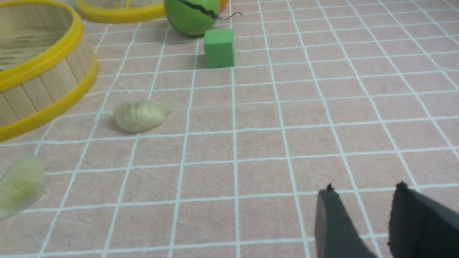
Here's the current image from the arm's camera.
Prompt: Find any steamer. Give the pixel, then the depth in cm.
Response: [47, 82], 33cm

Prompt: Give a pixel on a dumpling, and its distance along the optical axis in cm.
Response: [140, 115], 33cm

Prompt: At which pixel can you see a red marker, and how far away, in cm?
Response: red marker not visible

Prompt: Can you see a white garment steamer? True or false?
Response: false

